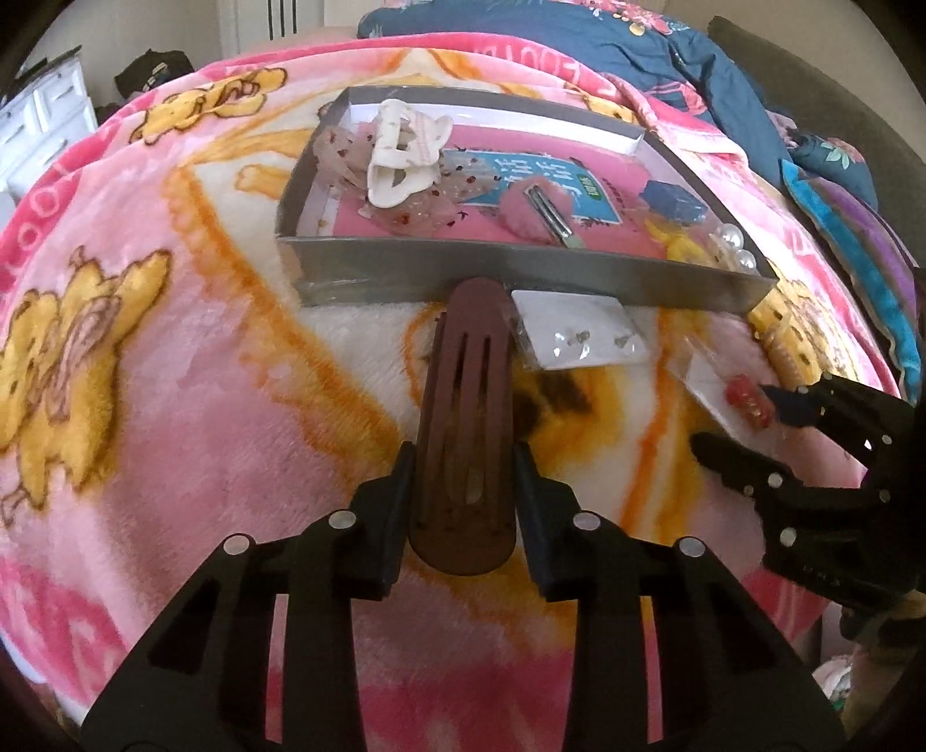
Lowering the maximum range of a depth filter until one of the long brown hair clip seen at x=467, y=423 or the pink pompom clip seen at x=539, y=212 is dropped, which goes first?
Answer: The pink pompom clip.
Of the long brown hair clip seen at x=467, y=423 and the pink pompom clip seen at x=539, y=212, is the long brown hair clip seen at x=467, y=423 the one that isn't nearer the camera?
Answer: No.
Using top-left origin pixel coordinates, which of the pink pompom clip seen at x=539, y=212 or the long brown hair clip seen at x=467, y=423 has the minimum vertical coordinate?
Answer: The pink pompom clip.
